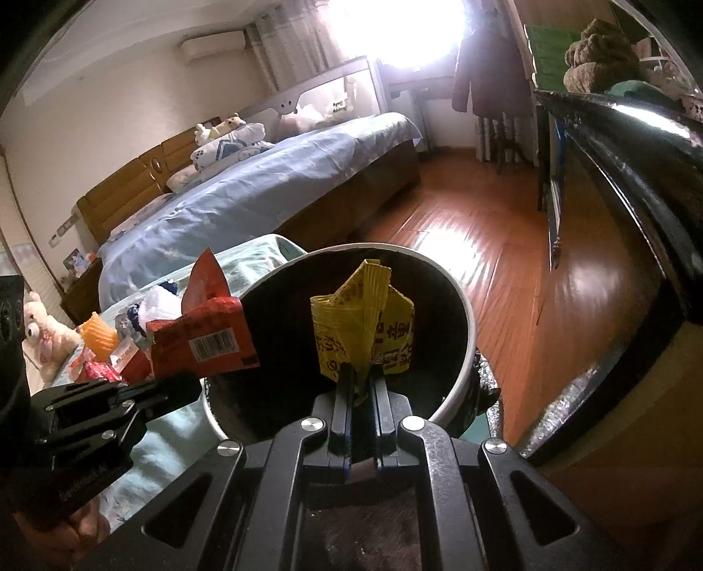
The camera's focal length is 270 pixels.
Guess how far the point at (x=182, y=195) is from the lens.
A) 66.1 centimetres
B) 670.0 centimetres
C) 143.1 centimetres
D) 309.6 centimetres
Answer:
C
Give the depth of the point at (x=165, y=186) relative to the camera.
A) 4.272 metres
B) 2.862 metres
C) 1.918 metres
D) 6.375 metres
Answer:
C
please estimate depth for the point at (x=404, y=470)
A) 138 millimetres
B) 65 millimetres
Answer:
B
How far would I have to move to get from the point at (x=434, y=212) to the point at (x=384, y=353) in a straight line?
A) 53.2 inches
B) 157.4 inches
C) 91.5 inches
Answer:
A
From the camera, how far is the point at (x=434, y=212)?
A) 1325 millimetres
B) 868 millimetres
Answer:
A
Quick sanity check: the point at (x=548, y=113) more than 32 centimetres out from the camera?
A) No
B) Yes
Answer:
B
